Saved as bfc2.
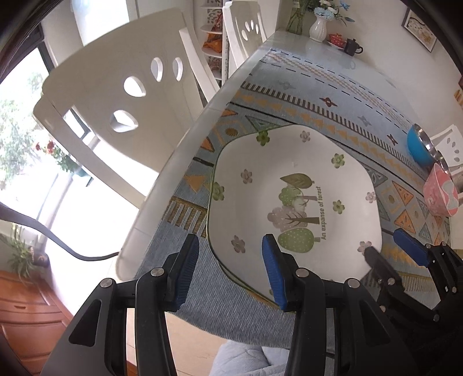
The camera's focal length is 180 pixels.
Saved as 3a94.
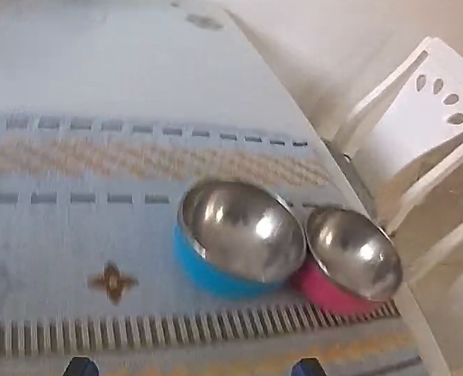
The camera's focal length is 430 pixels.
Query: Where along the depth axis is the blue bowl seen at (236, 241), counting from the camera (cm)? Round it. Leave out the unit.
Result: 38
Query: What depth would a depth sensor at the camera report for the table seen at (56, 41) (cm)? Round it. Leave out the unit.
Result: 61
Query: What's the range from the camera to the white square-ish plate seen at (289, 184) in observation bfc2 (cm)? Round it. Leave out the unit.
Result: 18
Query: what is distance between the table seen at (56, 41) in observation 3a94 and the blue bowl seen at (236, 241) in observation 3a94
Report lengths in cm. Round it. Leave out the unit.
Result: 46
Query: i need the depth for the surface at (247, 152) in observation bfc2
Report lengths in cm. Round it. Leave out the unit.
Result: 17
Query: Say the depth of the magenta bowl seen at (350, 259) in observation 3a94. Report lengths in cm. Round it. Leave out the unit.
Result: 41
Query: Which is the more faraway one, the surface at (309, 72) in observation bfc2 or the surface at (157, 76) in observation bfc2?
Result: surface at (309, 72) in observation bfc2
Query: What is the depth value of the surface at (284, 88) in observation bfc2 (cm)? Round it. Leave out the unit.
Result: 29
